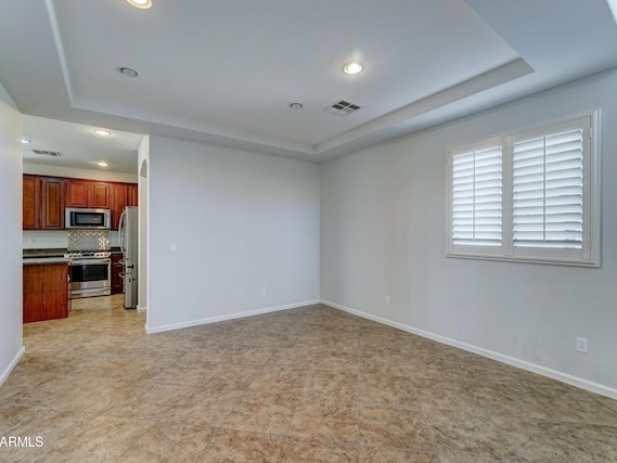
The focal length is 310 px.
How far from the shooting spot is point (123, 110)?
11.1 ft

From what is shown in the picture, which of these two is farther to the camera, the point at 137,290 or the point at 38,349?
the point at 137,290

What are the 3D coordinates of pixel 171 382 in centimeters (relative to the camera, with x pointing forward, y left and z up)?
(272, 121, -134)

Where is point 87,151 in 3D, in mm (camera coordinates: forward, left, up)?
(5369, 3856, 1399)

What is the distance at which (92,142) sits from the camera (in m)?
4.84

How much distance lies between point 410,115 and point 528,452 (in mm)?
3096

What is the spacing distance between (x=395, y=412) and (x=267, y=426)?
933 millimetres

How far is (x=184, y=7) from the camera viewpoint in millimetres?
1940

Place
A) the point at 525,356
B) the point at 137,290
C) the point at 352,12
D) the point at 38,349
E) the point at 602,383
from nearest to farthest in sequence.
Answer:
1. the point at 352,12
2. the point at 602,383
3. the point at 525,356
4. the point at 38,349
5. the point at 137,290

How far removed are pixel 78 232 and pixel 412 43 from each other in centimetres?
757

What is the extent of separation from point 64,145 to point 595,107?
22.6 ft

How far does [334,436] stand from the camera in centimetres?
199

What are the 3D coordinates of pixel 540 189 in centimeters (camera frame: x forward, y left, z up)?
(278, -214, 39)

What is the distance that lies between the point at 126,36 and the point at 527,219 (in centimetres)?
370

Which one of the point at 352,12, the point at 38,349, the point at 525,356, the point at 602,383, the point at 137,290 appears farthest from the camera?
the point at 137,290

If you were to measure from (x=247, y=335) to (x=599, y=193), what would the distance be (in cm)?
383

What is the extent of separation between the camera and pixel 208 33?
2.20 meters

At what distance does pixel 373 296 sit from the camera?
459 centimetres

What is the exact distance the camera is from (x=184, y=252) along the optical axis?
14.0 ft

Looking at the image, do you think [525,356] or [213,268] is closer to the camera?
[525,356]

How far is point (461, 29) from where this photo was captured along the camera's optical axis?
2131 millimetres

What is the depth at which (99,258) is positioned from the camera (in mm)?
6632

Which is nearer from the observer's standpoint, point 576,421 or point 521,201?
point 576,421
